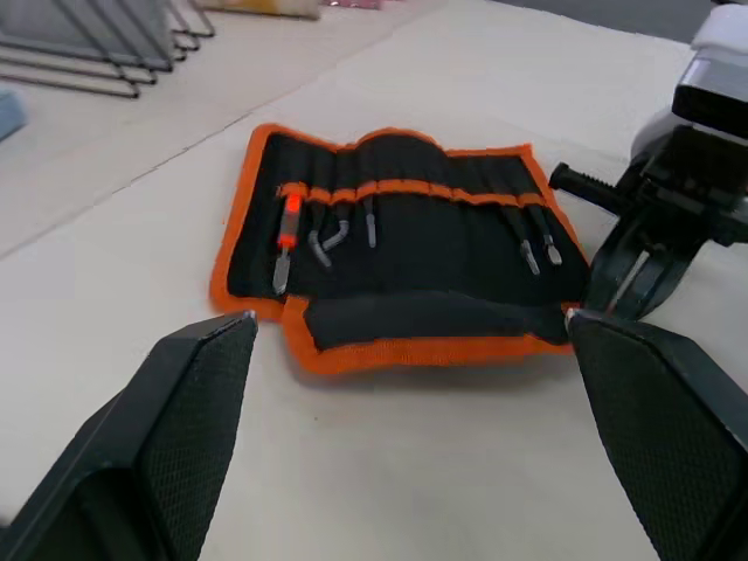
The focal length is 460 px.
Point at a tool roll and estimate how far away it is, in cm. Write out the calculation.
Location: (414, 251)
Endpoints: (221, 247), (584, 258)
Apparent size = √((584 - 221)² + (258 - 247)²) = 363 px
Physical size ≈ 19.3 cm
Depth = focal length · physical size / apparent size = 460 · 19.3 / 363 = 24.5 cm
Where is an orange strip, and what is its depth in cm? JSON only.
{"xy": [435, 351], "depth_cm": 18.1}
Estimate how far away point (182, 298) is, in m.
0.211
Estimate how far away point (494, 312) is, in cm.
18.9
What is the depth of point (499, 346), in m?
0.180
